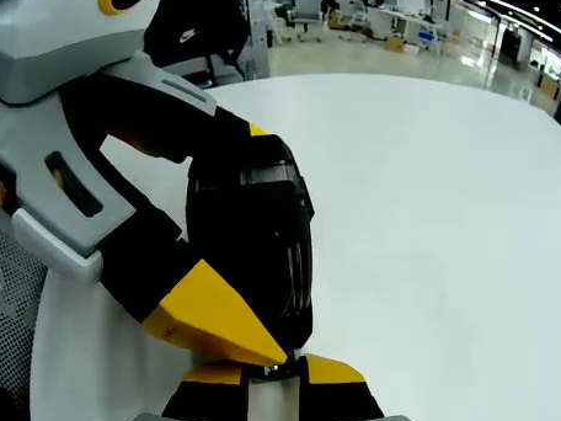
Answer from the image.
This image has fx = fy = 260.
> Depth to the tape measure @ (247, 222), please. Report lengths in cm.
8.9 cm.
> Depth of the surface at (449, 376) from the viewer, in cm?
10.6 cm.
> If I drew a straight line from the surface at (473, 117) to the surface at (399, 20), how long would it be, in cm?
409.9 cm.
> Estimate depth: the surface at (473, 117). Report lengths in cm.
31.4 cm.
> I need to know which is nearer the camera, the surface at (254, 22) or the surface at (305, 70).
The surface at (254, 22).
> Which object lies further away from the lens, the surface at (377, 376) or the surface at (455, 63)?
The surface at (455, 63).
